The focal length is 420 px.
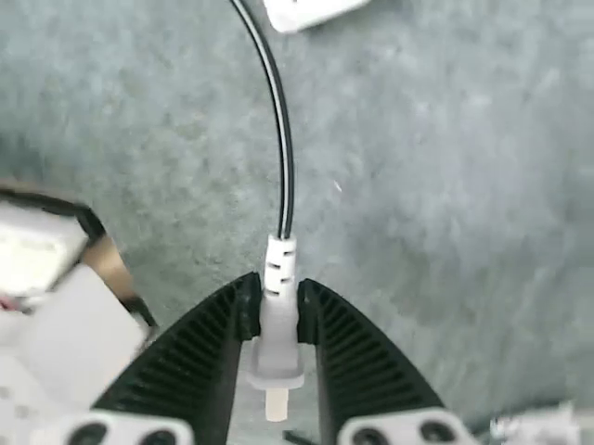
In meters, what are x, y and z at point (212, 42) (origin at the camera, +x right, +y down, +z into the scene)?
(-0.032, -0.061, 0.142)

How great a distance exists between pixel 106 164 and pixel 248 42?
0.078 meters

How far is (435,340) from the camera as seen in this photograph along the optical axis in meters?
0.195

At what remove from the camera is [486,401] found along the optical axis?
0.211 m

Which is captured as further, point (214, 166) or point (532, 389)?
point (532, 389)

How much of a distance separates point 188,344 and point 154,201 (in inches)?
3.71

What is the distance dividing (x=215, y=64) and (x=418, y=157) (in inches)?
3.10

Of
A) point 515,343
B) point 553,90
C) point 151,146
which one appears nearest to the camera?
point 553,90

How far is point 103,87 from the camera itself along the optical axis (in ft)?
0.507

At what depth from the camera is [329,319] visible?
0.111 metres

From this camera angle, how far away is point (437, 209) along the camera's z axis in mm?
162

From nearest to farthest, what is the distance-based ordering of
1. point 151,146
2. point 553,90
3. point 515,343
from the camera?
point 553,90, point 151,146, point 515,343

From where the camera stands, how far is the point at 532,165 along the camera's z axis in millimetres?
149

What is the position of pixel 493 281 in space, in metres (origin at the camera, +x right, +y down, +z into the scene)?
(0.078, 0.024, 0.175)

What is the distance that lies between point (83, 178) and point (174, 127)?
1.91 inches

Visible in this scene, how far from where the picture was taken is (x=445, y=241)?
16.9 centimetres

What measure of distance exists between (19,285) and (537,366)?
0.777 feet

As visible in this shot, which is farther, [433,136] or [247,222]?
[247,222]

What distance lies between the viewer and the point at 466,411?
0.216m

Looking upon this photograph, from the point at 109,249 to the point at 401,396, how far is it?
154 mm

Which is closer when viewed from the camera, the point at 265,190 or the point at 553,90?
the point at 553,90

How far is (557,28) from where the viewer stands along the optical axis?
0.126 meters

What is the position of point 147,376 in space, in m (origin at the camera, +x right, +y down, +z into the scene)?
(-0.032, 0.031, 0.086)
